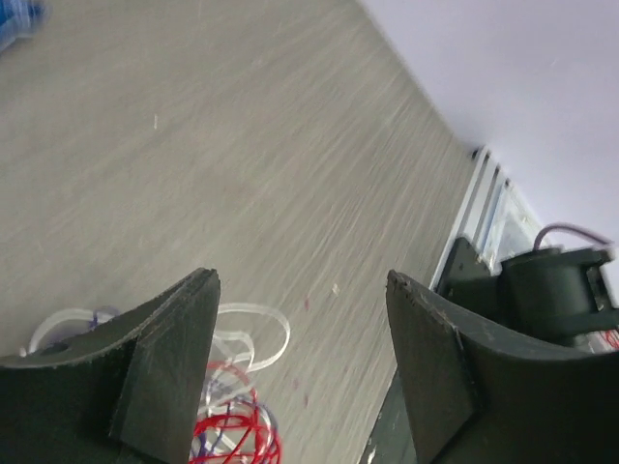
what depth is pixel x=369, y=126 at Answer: About 0.432m.
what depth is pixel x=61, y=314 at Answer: About 0.203m.
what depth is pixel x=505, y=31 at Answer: About 0.489m.
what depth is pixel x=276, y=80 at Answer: About 0.358m.
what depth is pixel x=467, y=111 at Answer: About 0.579m.
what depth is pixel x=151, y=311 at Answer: About 0.101m.
